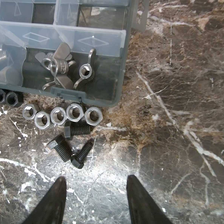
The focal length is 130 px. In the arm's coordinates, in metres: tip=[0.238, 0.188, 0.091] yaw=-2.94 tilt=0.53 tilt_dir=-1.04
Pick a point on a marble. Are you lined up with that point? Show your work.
Marble: at (189, 136)
Spot straight below the gripper: (106, 151)
Error right in the picture: about 0.105 m
Error up in the picture: about 0.023 m
Picture right, in the arm's axes = (cos(yaw), sin(yaw)) = (cos(-2.94), sin(-2.94)) = (-0.980, -0.200)
Picture up, in the arm's axes = (-sin(yaw), cos(yaw)) = (0.200, -0.980)
Move = error right * picture right + error up * picture up = 0.105 * (-0.980, -0.200) + 0.023 * (0.200, -0.980) = (-0.098, -0.044) m
Goal = tip + move = (0.238, 0.188) + (-0.098, -0.044) = (0.140, 0.144) m
Distance to move = sqrt((-0.098)^2 + (-0.044)^2) = 0.107 m
Lined up (within 0.02 m)? 0.107 >= 0.02, so no
